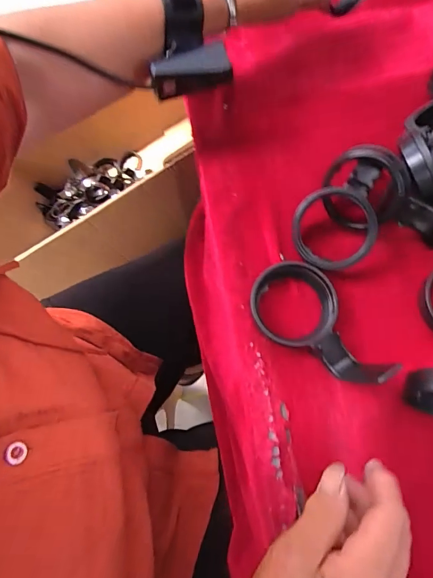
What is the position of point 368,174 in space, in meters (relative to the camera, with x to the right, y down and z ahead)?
(0.128, -0.096, 0.308)

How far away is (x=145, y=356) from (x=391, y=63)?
0.441 meters

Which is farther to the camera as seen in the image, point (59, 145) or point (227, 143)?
point (59, 145)

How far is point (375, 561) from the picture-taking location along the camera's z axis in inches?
7.49

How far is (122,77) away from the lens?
0.310 metres

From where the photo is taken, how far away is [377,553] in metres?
0.192

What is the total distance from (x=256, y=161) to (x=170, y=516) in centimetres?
35.5

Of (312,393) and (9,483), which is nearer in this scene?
(9,483)

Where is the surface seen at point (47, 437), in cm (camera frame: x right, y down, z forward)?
(-10.3, 9.0, 22.2)

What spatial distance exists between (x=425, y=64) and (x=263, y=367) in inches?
15.19

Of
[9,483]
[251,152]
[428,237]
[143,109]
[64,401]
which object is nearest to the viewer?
[9,483]

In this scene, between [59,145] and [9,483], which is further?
[59,145]

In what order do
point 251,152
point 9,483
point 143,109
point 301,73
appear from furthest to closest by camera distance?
point 143,109 → point 301,73 → point 251,152 → point 9,483

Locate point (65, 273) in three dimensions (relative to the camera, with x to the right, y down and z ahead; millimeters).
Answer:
(-276, -28, 670)

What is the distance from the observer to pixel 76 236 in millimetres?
644

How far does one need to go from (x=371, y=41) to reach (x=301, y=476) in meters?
0.475

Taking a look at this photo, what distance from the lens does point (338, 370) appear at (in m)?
0.282

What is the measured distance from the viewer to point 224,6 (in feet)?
1.062

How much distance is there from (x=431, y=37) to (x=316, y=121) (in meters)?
0.199

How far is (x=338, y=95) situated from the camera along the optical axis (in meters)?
0.397

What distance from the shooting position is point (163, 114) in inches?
40.42

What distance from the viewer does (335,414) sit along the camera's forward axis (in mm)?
285

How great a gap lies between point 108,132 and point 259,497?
107.9 centimetres
